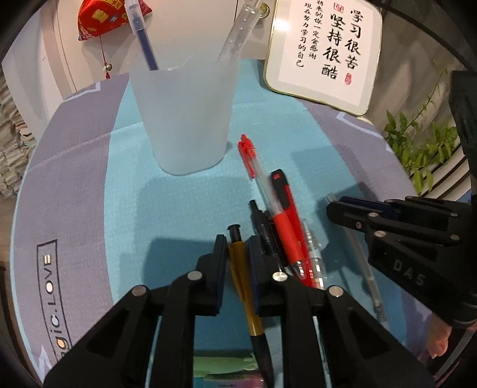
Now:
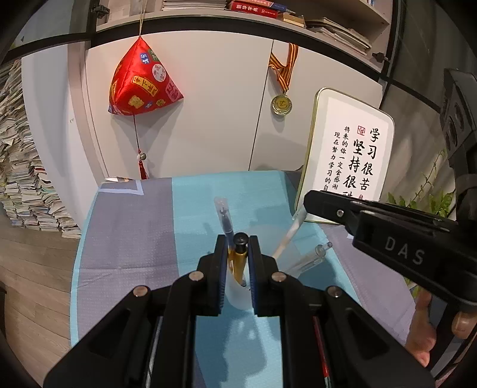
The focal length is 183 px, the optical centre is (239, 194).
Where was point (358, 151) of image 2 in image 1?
[338, 25]
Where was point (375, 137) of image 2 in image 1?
[357, 18]
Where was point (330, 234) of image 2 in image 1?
[312, 107]
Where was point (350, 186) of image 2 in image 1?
[333, 59]
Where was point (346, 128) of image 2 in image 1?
[319, 2]
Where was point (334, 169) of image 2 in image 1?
[309, 37]
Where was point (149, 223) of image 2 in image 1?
[97, 108]
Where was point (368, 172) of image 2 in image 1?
[354, 50]
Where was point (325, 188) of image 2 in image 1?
[299, 56]
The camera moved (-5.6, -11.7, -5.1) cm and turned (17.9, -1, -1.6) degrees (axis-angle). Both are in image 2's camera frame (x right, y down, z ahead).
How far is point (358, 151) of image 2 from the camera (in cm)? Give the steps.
Match in image 1: (338, 25)
Lens distortion: too large to triangulate
Depth ≈ 27.5 cm
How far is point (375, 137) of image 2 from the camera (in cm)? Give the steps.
Match in image 1: (357, 18)
Lens distortion: too large to triangulate
Depth ≈ 26.5 cm
